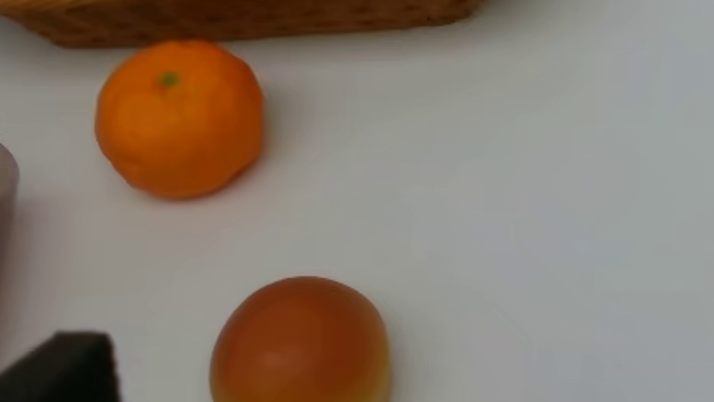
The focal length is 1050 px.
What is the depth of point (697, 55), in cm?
49.6
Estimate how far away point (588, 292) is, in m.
0.415
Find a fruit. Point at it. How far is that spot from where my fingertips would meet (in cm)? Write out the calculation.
Where the fingertips would meet: at (521, 377), depth: about 12.0 cm
Fruit: at (181, 117), depth: about 43.7 cm
Ahead = object depth - fingertip depth = 43.7 - 12.0 = 31.7 cm
Right of the fingertips: about -12.8 cm
Down from the fingertips: about -2.6 cm
Total distance = sqrt(ahead^2 + right^2 + down^2) = sqrt(31.7^2 + (-12.8)^2 + (-2.6)^2) = 34.3 cm
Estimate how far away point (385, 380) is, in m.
0.378
